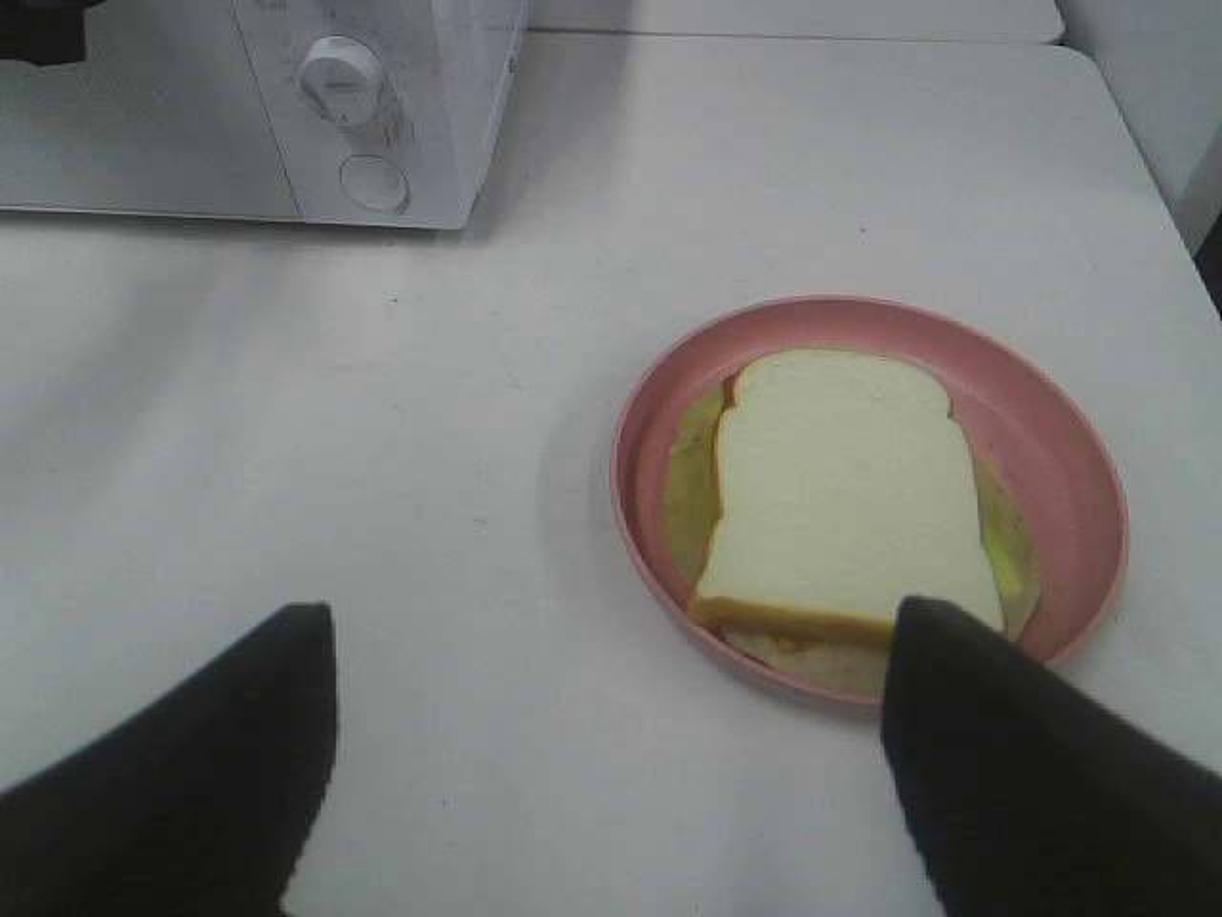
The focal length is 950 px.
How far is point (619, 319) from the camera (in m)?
0.503
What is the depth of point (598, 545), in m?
0.413
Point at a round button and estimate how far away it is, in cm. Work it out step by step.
Pixel: (371, 180)
Opposite edges: (342, 183), (407, 183)
Size in pixels = 407 - 342 = 65 px
Actual size ≈ 3.5 cm
Depth = focal length · actual size / size in pixels = 950 · 3.5 / 65 = 51.2 cm
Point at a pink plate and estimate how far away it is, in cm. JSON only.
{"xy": [1020, 421], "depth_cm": 43.7}
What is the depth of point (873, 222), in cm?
55.2
